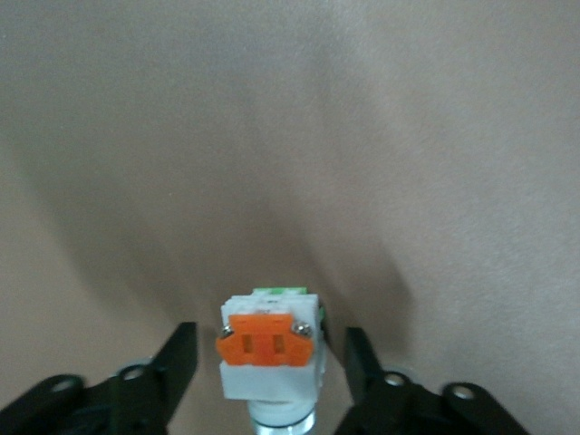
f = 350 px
Prompt: Which is closer to where the photo was taken from, the spot at pixel <536, 149> or the spot at pixel <449, 397>?
Response: The spot at pixel <449, 397>

Prompt: Which is closer to where the photo was taken from, the grey button at <283, 413> or the spot at pixel <18, 181>?
Response: The grey button at <283, 413>

Prompt: Which is closer to where the photo was taken from, the spot at pixel <342, 192> or the spot at pixel <192, 419>?
Response: The spot at pixel <342, 192>

Prompt: Give an estimate of the distance between the grey button at <283, 413> and the spot at pixel <187, 159>.
Response: 10.6 centimeters

Prompt: Find the distance between the spot at pixel <170, 97> and the camera.
Response: 14.5 centimeters

Prompt: Distance of the spot at pixel <187, 159> from the lens?
Response: 14.8 centimeters

